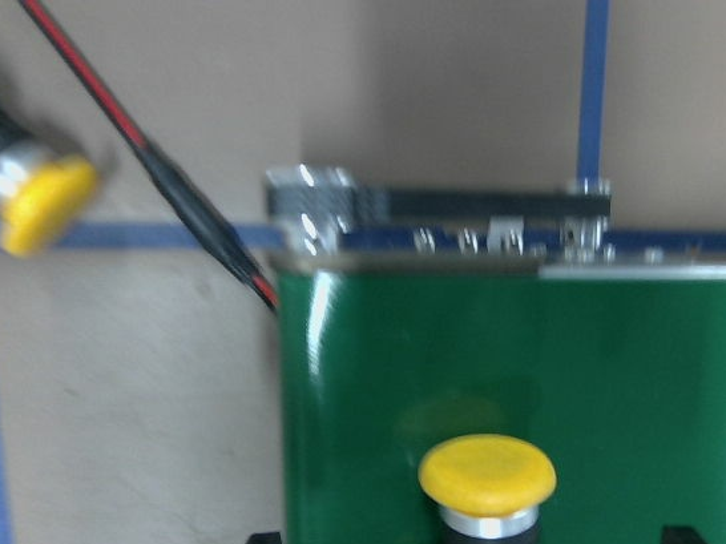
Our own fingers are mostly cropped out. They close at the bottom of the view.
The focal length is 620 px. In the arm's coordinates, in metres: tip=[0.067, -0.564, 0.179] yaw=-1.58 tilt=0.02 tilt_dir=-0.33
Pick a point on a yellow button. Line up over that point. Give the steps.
Yellow button: at (482, 475)
Spot straight below the gripper: (441, 394)
Error right in the picture ≈ 0.009 m
Error up in the picture ≈ -0.003 m
Picture right, in the arm's axes = (cos(yaw), sin(yaw)) = (cos(-1.58), sin(-1.58)) = (-0.009, -1.000)
Picture up, in the arm's axes = (-sin(yaw), cos(yaw)) = (1.000, -0.009)
Move = error right × picture right + error up × picture up = 0.009 × (-0.009, -1.000) + (-0.003) × (1.000, -0.009) = (-0.003, -0.009) m
Target = tip + move = (0.067, -0.564) + (-0.003, -0.009) = (0.064, -0.573) m
Length of the move = √((-0.003)² + (-0.009)²) = 0.009 m
Lined up to begin with (within 0.02 m)? 0.009 < 0.02, so yes
